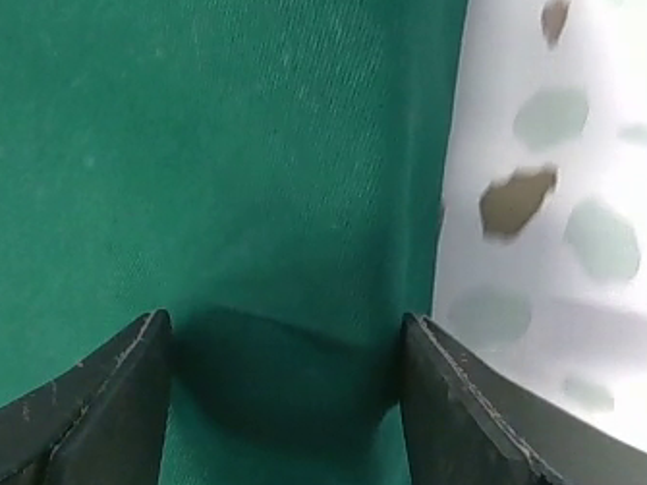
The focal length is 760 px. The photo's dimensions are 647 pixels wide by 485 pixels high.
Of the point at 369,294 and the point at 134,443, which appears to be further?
the point at 369,294

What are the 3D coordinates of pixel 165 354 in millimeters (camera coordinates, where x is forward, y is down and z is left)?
(138, 20, 29)

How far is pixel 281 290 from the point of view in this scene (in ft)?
0.464

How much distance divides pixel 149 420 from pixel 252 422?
1.18 inches

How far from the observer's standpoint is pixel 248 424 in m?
0.149

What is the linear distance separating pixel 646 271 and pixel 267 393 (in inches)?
3.20

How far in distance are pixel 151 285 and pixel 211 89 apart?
43 millimetres

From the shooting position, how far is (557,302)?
6.68 inches

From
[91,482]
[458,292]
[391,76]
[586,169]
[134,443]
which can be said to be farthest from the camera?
[458,292]

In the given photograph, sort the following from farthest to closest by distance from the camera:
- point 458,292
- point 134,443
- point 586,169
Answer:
point 458,292
point 586,169
point 134,443

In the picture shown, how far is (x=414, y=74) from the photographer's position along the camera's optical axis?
139 mm

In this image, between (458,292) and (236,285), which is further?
(458,292)

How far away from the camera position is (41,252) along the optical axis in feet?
0.565

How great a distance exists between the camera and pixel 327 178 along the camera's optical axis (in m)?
0.135

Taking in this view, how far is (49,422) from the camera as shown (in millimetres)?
89

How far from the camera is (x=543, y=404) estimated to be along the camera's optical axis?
98mm

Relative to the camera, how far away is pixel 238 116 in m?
0.139

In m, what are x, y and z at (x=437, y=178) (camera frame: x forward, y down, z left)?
(0.162, -0.013, -0.024)

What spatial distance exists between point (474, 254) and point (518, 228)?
12 millimetres

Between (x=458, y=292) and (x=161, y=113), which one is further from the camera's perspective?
(x=458, y=292)

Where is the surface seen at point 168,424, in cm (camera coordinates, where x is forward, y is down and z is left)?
(15.6, 3.7, 3.2)

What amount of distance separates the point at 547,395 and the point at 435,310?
0.032 meters

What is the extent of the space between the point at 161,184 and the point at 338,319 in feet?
0.147
